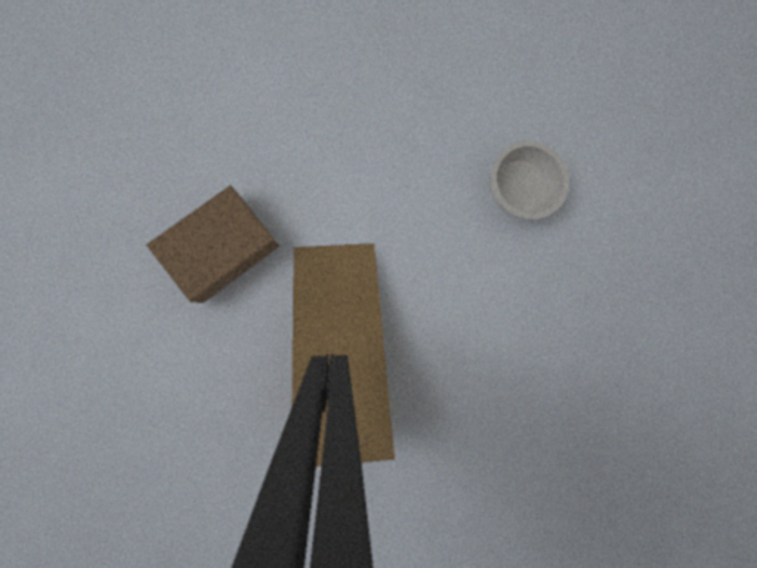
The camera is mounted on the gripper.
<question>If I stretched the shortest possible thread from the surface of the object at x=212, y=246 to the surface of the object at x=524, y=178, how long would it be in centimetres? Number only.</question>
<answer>13.5</answer>
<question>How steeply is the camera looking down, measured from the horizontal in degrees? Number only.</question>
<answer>83</answer>
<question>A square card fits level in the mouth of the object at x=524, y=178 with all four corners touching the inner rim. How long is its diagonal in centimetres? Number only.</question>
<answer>4.3</answer>
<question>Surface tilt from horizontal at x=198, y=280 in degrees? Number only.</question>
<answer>1</answer>
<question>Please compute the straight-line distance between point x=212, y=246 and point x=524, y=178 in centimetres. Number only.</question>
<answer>19.9</answer>
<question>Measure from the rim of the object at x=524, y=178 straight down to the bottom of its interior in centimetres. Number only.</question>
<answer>1.3</answer>
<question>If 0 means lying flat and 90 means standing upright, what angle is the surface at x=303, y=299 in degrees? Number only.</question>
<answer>21</answer>
